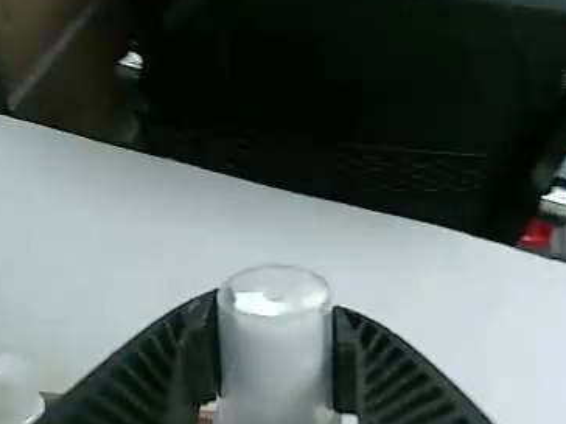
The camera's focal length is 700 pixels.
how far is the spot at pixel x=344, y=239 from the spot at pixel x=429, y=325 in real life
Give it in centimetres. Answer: about 8.6 centimetres
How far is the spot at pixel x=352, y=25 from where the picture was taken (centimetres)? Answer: about 55.0 centimetres
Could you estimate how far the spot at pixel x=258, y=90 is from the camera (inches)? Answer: about 26.7 inches
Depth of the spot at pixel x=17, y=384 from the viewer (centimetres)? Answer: about 26.1 centimetres
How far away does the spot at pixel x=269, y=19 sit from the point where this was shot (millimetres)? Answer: about 584 millimetres
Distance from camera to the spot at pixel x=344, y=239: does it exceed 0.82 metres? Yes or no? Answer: no
